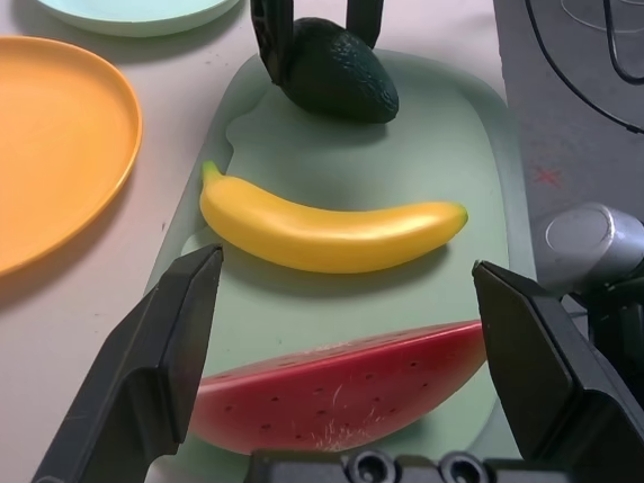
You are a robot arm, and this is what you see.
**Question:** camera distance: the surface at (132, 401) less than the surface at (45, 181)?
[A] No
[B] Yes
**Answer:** [B] Yes

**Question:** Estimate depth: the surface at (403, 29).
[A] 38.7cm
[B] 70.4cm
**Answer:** [A] 38.7cm

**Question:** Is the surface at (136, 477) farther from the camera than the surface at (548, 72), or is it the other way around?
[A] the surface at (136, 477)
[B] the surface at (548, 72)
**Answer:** [B] the surface at (548, 72)

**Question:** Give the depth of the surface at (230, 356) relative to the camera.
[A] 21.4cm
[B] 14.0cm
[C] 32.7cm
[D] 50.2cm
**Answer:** [A] 21.4cm

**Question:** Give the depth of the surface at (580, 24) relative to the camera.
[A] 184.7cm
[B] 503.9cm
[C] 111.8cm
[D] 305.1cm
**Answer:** [A] 184.7cm

